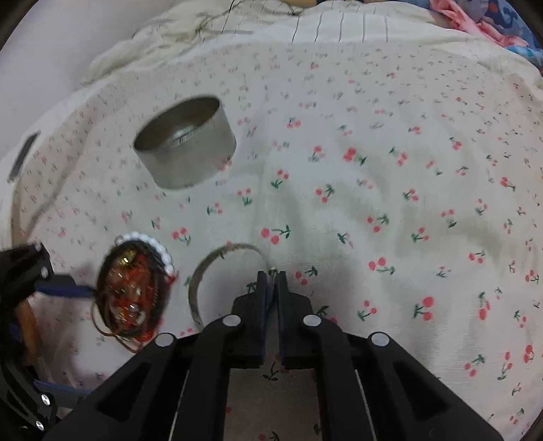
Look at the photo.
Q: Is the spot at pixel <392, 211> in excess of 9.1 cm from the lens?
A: Yes
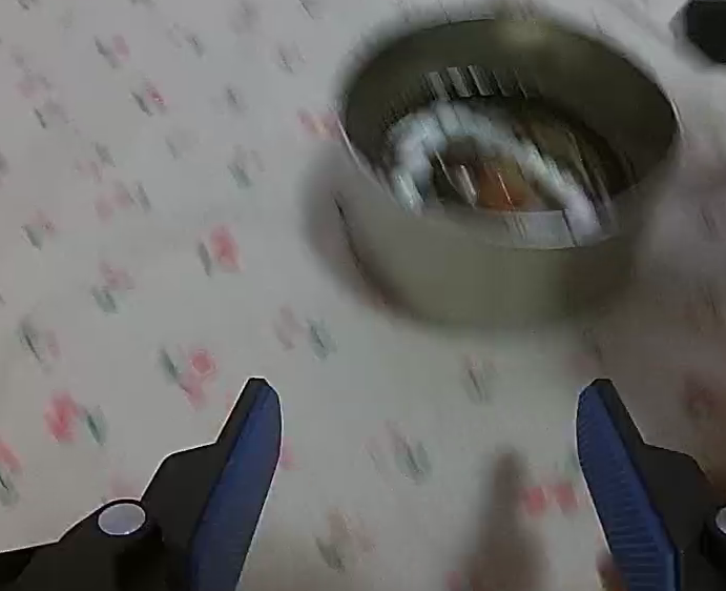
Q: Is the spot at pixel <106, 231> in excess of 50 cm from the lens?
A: No
